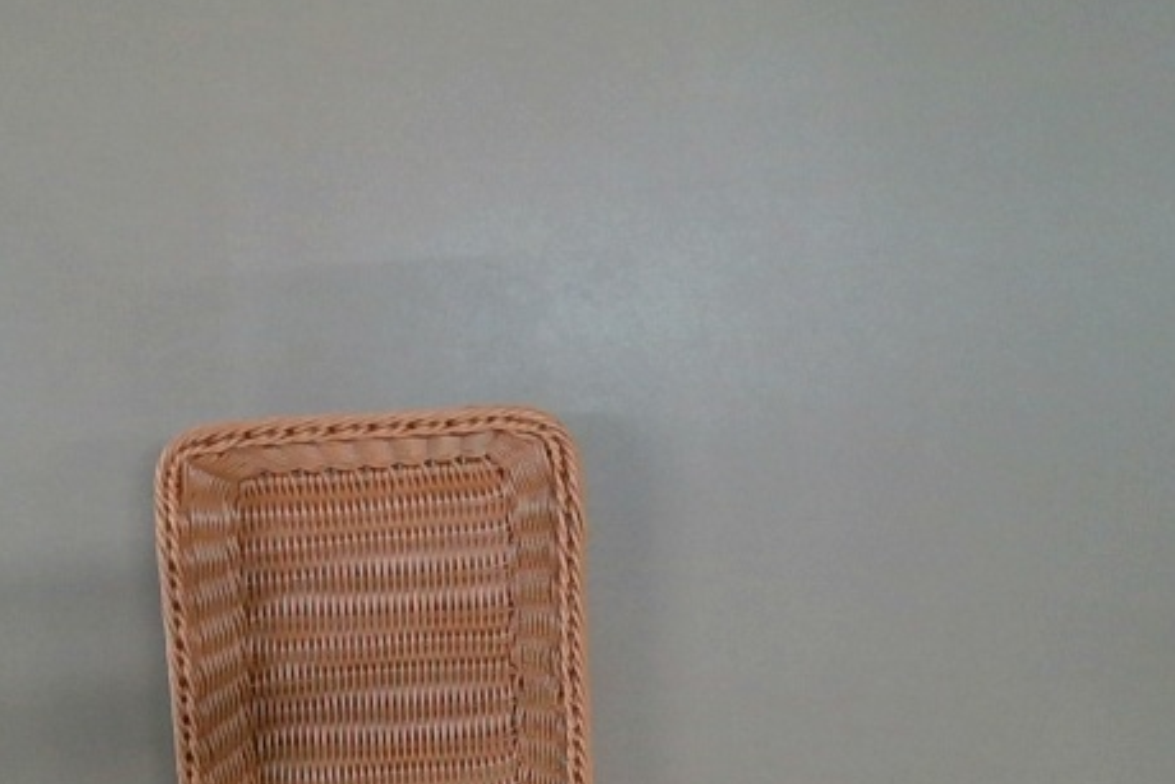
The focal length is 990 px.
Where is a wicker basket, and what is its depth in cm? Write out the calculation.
Pixel: (374, 573)
Opposite edges: (177, 706), (585, 685)
Size in the image = √((585 − 177)² + (706 − 685)²) = 409 px
Physical size ≈ 24.0 cm
Distance = focal length × physical size ÷ size in the image = 990 × 24.0 ÷ 409 = 58.1 cm
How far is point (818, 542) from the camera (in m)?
0.631
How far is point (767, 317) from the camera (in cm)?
61.5
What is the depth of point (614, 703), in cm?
64.1
